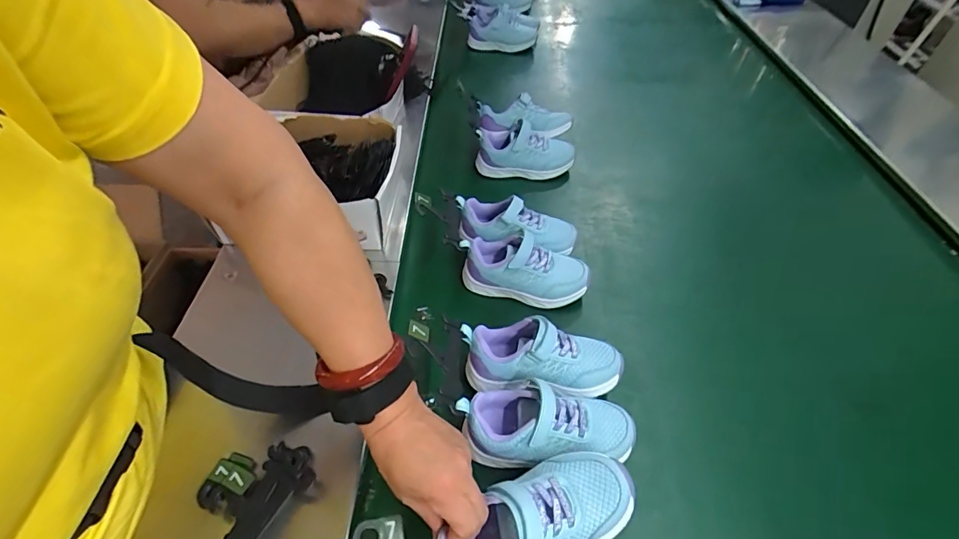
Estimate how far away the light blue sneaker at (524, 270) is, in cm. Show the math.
Opposite edges: (459, 245), (589, 273)
True size parallel to the image plane ≈ 16.9 cm
Apparent size = √((589 − 459)² + (273 − 245)²) = 133 px
Focal length ≈ 450 px
Depth = focal length × true size / apparent size = 450 × 16.9 / 133 = 57.2 cm
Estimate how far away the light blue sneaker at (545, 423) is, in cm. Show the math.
Opposite edges: (462, 427), (632, 418)
True size parallel to the image plane ≈ 16.6 cm
Apparent size = √((632 − 462)² + (427 − 418)²) = 170 px
Depth = focal length × true size / apparent size = 450 × 16.6 / 170 = 43.9 cm
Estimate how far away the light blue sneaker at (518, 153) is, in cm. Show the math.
Opposite edges: (479, 147), (575, 152)
True size parallel to the image plane ≈ 15.8 cm
Apparent size = √((575 − 479)² + (152 − 147)²) = 96 px
Depth = focal length × true size / apparent size = 450 × 15.8 / 96 = 74.1 cm
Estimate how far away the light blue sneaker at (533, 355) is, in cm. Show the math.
Opposite edges: (468, 352), (624, 361)
True size parallel to the image plane ≈ 16.6 cm
Apparent size = √((624 − 468)² + (361 − 352)²) = 156 px
Depth = focal length × true size / apparent size = 450 × 16.6 / 156 = 47.9 cm
